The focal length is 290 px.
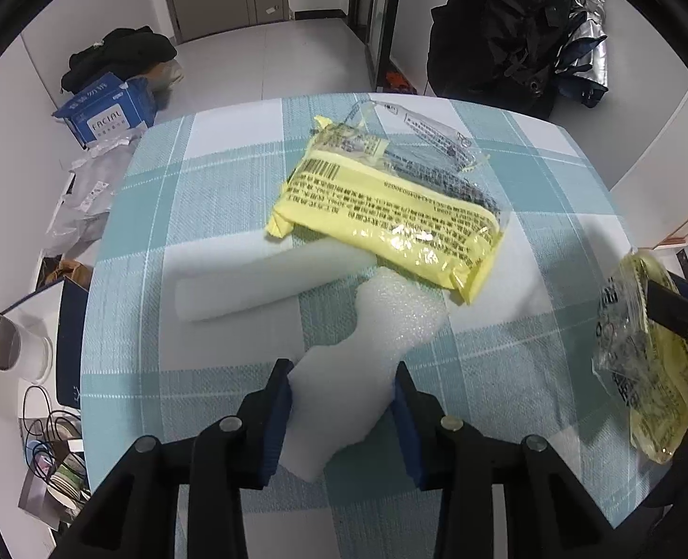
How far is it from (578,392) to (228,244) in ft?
0.699

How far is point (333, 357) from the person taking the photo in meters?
0.100

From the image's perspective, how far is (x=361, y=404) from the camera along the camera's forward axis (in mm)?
96

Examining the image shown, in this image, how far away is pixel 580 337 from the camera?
13.1cm

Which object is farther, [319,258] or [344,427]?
[319,258]

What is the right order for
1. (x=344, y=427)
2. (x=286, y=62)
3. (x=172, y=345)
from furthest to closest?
(x=286, y=62), (x=172, y=345), (x=344, y=427)

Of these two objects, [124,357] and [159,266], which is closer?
[124,357]

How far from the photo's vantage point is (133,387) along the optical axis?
107 mm

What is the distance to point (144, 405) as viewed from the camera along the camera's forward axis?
4.12 inches

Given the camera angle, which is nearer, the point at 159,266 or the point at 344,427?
the point at 344,427

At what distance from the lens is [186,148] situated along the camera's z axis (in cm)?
17.2

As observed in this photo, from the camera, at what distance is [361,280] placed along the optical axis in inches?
5.39

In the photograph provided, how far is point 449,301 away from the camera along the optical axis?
136 millimetres

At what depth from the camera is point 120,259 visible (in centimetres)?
13.5

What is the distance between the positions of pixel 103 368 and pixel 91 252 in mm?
761

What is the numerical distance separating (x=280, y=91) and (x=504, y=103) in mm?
868

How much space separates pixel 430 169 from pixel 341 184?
0.172ft

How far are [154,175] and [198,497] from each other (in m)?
0.195

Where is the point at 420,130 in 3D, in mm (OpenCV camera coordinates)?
(46, -91, 157)

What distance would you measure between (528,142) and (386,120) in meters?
0.133

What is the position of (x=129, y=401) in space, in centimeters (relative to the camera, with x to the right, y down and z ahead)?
(-10.5, 5.8, 10.4)

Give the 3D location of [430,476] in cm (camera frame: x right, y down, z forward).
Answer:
(2.2, 4.8, 5.8)

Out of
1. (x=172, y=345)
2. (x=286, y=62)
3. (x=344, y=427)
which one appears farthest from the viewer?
(x=286, y=62)
